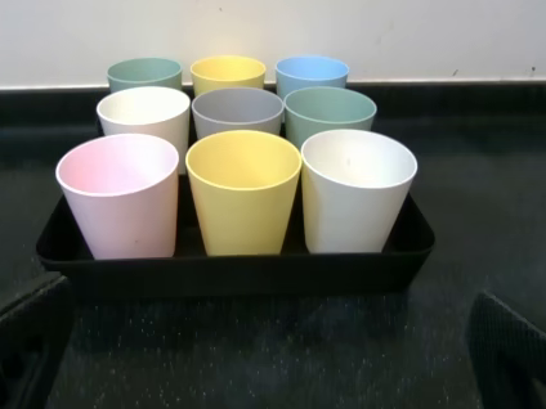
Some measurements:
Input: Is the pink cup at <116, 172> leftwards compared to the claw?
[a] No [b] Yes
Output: [b] Yes
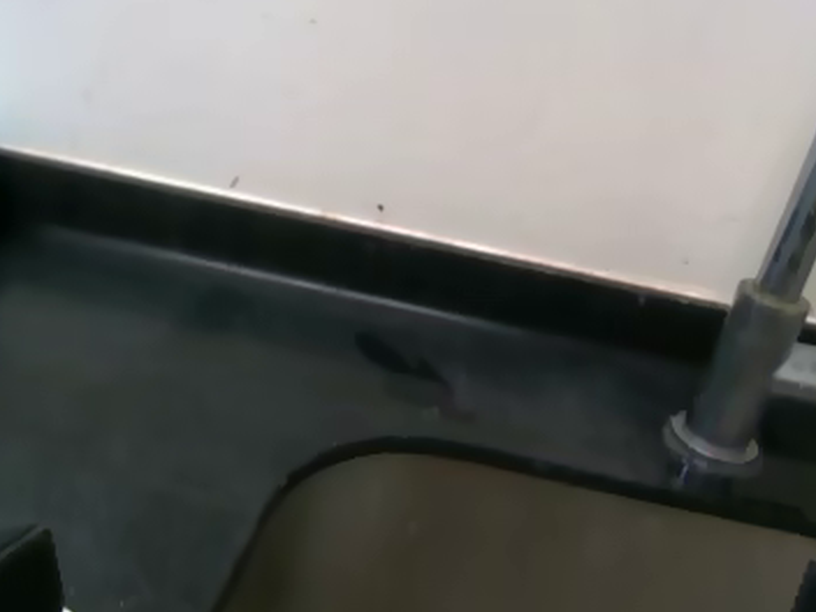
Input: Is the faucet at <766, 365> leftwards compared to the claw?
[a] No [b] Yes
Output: [a] No
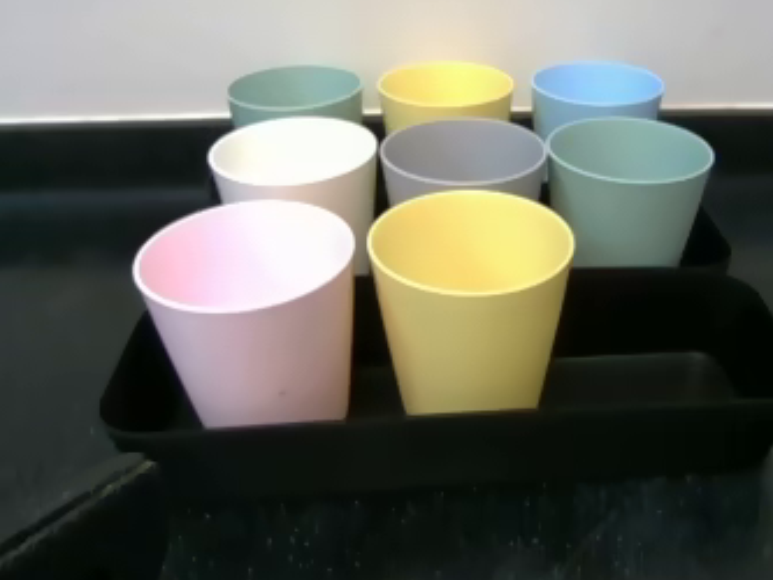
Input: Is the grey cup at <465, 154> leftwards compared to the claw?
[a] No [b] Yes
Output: [b] Yes
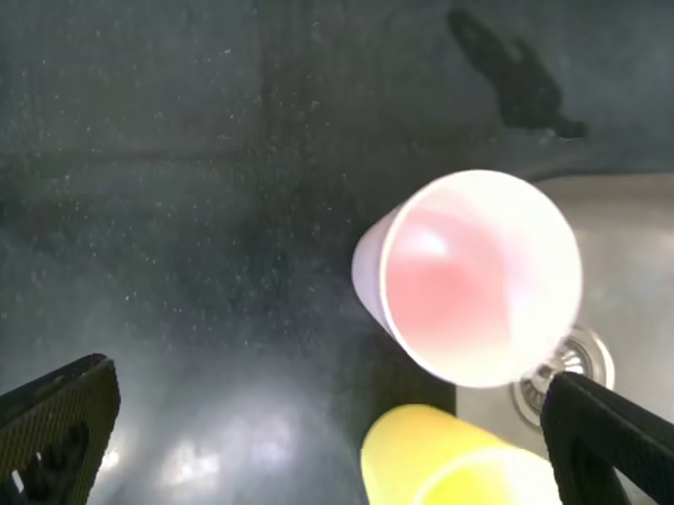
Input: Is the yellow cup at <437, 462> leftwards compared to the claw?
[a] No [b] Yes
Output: [a] No
